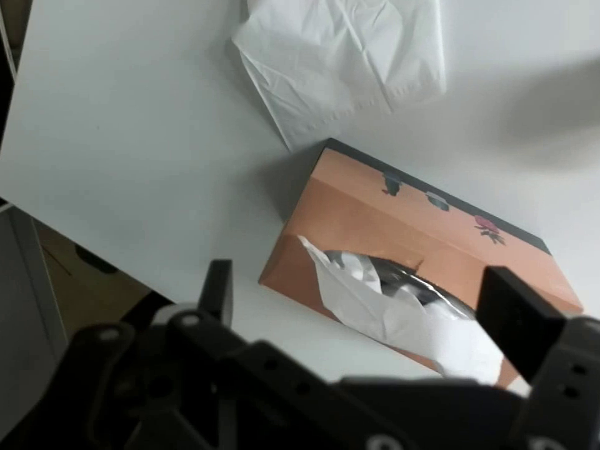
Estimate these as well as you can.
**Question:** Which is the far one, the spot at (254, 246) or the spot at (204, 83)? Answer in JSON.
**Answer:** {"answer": "spot at (254, 246)"}

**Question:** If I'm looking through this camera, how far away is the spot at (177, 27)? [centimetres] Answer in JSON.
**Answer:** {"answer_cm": 44.8}

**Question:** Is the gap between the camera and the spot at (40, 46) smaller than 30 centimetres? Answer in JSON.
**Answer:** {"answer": false}

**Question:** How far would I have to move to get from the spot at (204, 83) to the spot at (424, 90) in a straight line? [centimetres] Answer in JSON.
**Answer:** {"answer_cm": 21.7}

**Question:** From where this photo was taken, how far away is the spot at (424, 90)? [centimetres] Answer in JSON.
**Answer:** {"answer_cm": 42.9}

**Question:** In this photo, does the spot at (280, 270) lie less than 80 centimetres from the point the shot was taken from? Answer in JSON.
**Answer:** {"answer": true}

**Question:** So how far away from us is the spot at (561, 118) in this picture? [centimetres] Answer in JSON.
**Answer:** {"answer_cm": 42.2}

